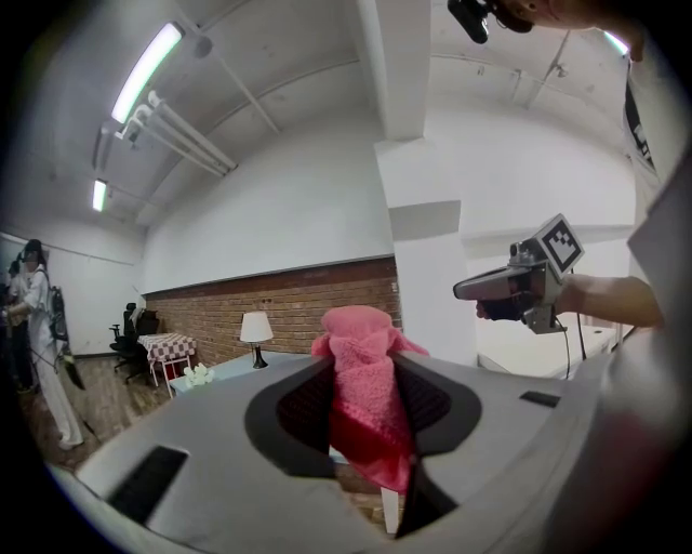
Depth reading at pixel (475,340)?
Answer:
It's roughly 75.9 centimetres from the lens.
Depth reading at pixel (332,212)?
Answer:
It's roughly 111.8 centimetres from the lens.
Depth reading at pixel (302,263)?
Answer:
It's roughly 111.9 centimetres from the lens.
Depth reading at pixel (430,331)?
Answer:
It's roughly 82.8 centimetres from the lens.
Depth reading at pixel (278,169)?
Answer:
It's roughly 131.6 centimetres from the lens.
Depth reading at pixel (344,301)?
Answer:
It's roughly 115.7 centimetres from the lens.
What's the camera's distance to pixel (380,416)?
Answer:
Around 8.4 centimetres.
